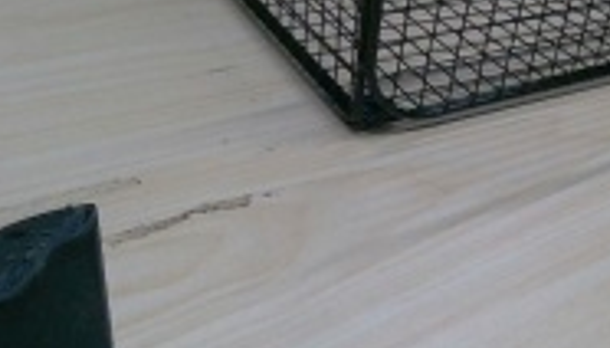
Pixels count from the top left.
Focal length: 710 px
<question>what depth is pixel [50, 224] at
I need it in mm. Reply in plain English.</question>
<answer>Looking through the camera, pixel [50, 224] is about 86 millimetres away.</answer>
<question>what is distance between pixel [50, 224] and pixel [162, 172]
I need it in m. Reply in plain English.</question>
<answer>The distance of pixel [50, 224] from pixel [162, 172] is about 0.168 metres.</answer>
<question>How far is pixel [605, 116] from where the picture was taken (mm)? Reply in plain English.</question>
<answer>Pixel [605, 116] has a depth from the camera of 294 millimetres.</answer>
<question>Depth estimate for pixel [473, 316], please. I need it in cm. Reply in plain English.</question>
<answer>Pixel [473, 316] has a depth from the camera of 20.4 centimetres.</answer>
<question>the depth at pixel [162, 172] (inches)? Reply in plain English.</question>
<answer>The range from the camera to pixel [162, 172] is 10.0 inches.</answer>
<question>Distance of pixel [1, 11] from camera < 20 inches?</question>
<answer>yep</answer>
